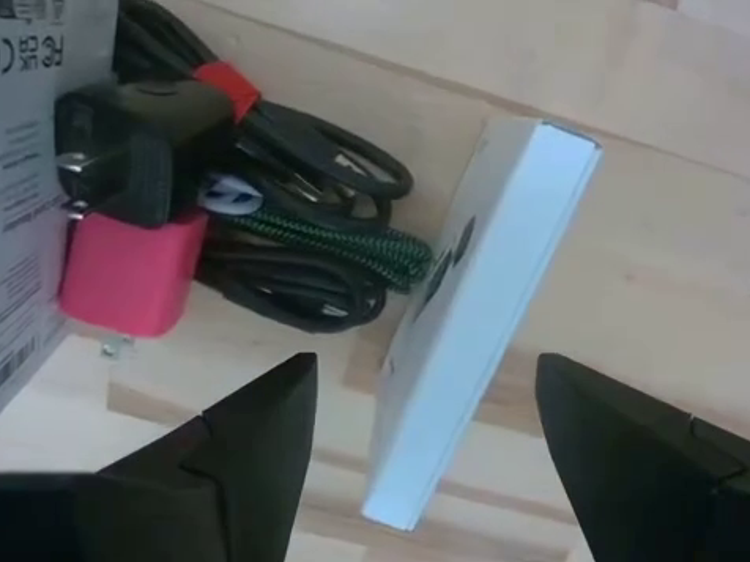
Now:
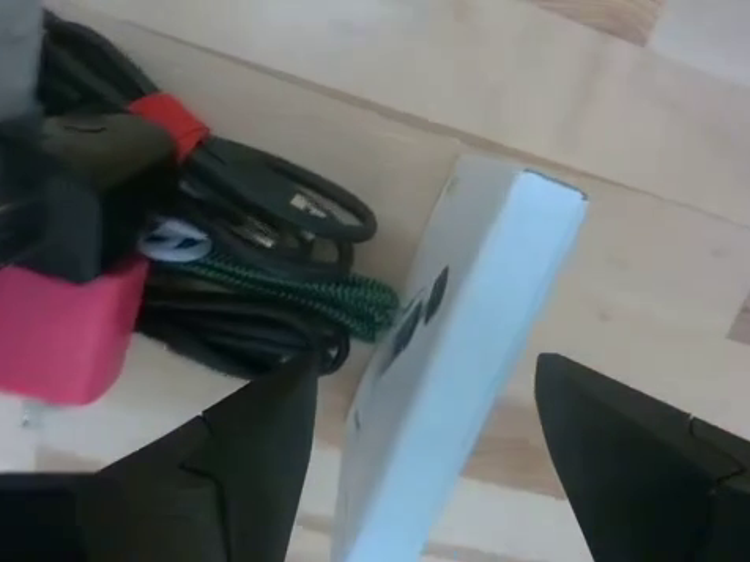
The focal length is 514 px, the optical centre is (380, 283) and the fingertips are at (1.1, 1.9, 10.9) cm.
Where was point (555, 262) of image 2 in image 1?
[568, 206]
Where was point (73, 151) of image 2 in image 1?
[149, 112]
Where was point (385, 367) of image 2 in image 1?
[416, 316]
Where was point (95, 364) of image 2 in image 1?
[163, 301]
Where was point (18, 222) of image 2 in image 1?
[104, 173]
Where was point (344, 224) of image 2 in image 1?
[381, 181]
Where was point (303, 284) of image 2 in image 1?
[345, 237]
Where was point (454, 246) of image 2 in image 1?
[480, 200]
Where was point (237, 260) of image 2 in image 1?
[285, 214]
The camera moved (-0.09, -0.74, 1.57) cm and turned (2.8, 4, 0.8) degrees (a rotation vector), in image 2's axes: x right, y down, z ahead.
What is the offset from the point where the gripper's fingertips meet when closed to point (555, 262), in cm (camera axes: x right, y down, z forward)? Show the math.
Match in image 1: (568, 206)
Lens distortion: small
Without the rotation = (568, 206) rotated by (-2.8, -4, -0.8) degrees = (526, 231)
Shift in y = 231 - 262 = -31 px
Pixels from centre = 231 - 283 = -52 px
Depth = (focal length · move down - pixels from centre · move ahead) / shift = (514 · (-0.74) - (-52) · 1.57) / (-31) = (-380.36 - (-81.64)) / (-31) = -298.72 / (-31) = 9.6 cm
Right of the camera = (x - centre x) · depth / focal length = (555 - 380) · 9.6 / 514 = 3.3 cm
Down from the camera = (y - centre y) · depth / focal length = (262 - 283) · 9.6 / 514 = -0.4 cm
Offset = (right, down, depth) - fingertips = (3.3, -0.4, 9.6) - (1.1, 1.9, 10.9) = (2.2, -2.3, -1.3) cm
Between the fingers? no
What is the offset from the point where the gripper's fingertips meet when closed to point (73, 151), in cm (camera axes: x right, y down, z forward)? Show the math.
Match in image 1: (149, 112)
Lens distortion: small
Without the rotation = (149, 112) rotated by (-2.8, -4, -0.8) degrees = (106, 138)
Shift in x = 106 - 73 = 33 px
Pixels from centre = 106 - 380 = -274 px
Depth = (focal length · move right - pixels from centre · move ahead) / shift = (514 · (-0.09) - (-274) · 1.57) / 33 = (-46.26 - (-430.18)) / 33 = 383.92 / 33 = 11.6 cm
Right of the camera = (x - centre x) · depth / focal length = (73 - 380) · 11.6 / 514 = -6.9 cm
Down from the camera = (y - centre y) · depth / focal length = (151 - 283) · 11.6 / 514 = -3.0 cm
Offset = (right, down, depth) - fingertips = (-6.9, -3.0, 11.6) - (1.1, 1.9, 10.9) = (-8.0, -4.9, 0.7) cm
Between the fingers? no
